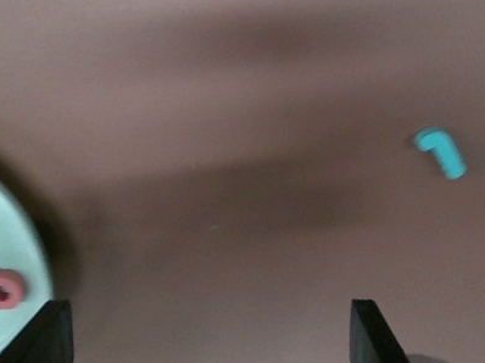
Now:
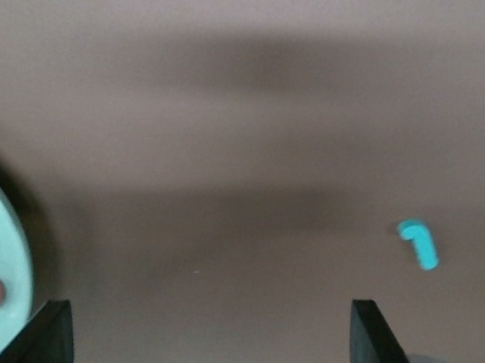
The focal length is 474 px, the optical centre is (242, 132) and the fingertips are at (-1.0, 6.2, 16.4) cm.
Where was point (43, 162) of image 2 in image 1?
[48, 156]
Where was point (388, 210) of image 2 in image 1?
[401, 123]
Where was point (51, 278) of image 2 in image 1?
[71, 265]
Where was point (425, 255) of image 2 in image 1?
[450, 164]
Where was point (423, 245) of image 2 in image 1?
[446, 153]
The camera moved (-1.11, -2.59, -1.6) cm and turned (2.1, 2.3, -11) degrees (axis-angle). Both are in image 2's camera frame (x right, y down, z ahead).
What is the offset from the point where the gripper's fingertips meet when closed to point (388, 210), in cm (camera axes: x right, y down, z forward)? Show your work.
In image 1: (401, 123)
Lens distortion: small
Without the rotation = (401, 123) rotated by (-2.1, -2.3, 11) degrees = (378, 169)
Shift in y = 169 - 210 = -41 px
Pixels from centre = 169 - 132 = 37 px
Depth = (focal length * move down - pixels from centre * move ahead) / shift = (474 * (-2.59) - 37 * (-1.6)) / (-41) = (-1227.66 - (-59.2)) / (-41) = -1168.46 / (-41) = 28.5 cm
Right of the camera = (x - centre x) * depth / focal length = (388 - 242) * 28.5 / 474 = 8.8 cm
Down from the camera = (y - centre y) * depth / focal length = (210 - 132) * 28.5 / 474 = 4.7 cm
Offset = (right, down, depth) - fingertips = (8.8, 4.7, 28.5) - (-1.0, 6.2, 16.4) = (9.8, -1.5, 12.1) cm
Would the fingertips close on that exact spot? no
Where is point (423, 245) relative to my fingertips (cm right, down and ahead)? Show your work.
In image 1: (446, 153)
Lens distortion: small
Without the rotation = (446, 153) rotated by (-2.1, -2.3, 11) degrees = (415, 206)
Shift in y = 206 - 245 = -39 px
Pixels from centre = 206 - 132 = 74 px
Depth = (focal length * move down - pixels from centre * move ahead) / shift = (474 * (-2.59) - 74 * (-1.6)) / (-39) = (-1227.66 - (-118.4)) / (-39) = -1109.26 / (-39) = 28.4 cm
Right of the camera = (x - centre x) * depth / focal length = (423 - 242) * 28.4 / 474 = 10.8 cm
Down from the camera = (y - centre y) * depth / focal length = (245 - 132) * 28.4 / 474 = 6.8 cm
Offset = (right, down, depth) - fingertips = (10.8, 6.8, 28.4) - (-1.0, 6.2, 16.4) = (11.8, 0.6, 12.0) cm
Would the fingertips close on that exact spot? no
